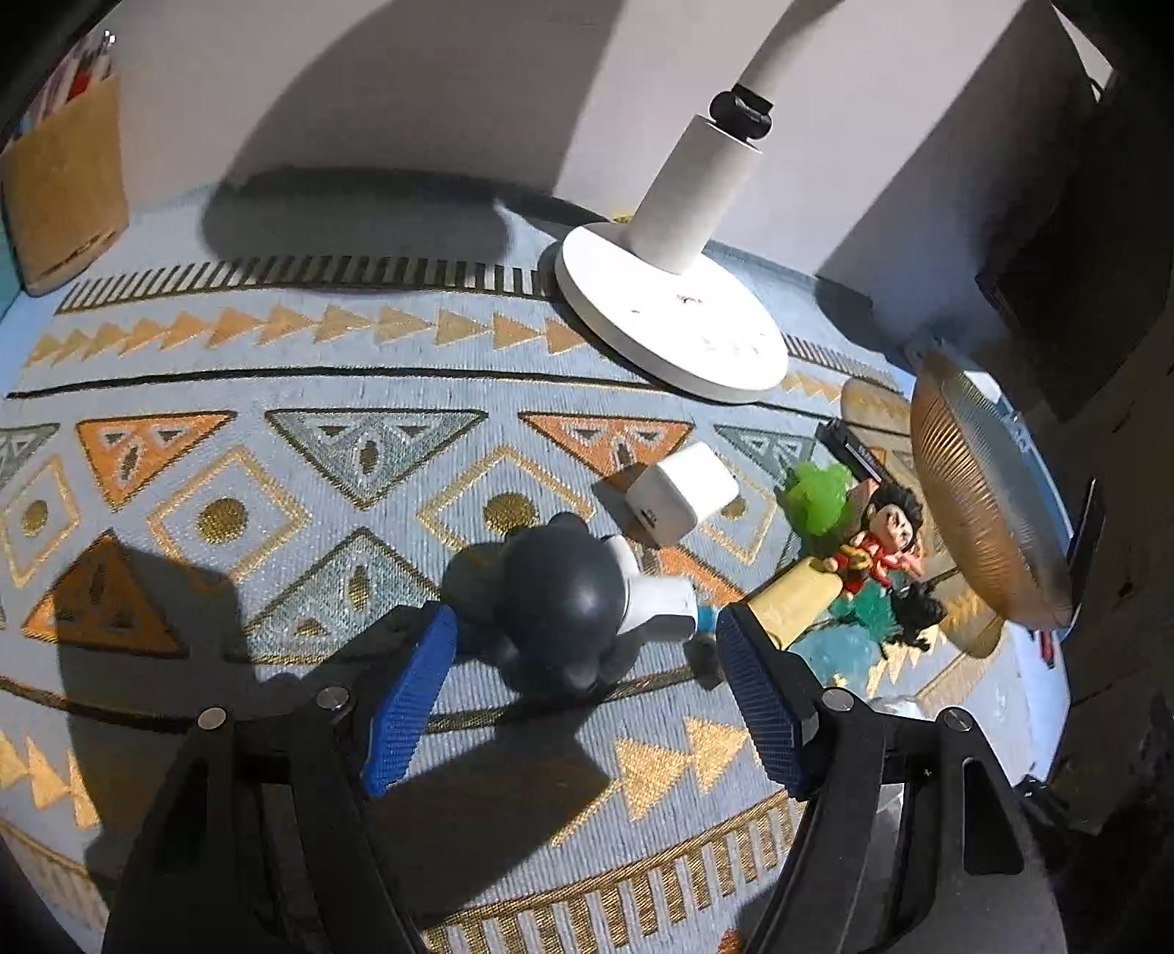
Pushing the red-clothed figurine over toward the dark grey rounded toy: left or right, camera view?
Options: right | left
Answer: left
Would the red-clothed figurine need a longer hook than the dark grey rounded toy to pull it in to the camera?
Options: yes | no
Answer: yes
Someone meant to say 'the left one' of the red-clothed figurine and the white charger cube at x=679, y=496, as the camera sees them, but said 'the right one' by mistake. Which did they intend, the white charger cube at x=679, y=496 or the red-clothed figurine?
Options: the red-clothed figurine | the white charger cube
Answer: the white charger cube
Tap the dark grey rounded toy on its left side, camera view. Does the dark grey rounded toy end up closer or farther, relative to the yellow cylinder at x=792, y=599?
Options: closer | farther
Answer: closer
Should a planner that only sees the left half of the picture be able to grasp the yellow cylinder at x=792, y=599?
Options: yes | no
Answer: no
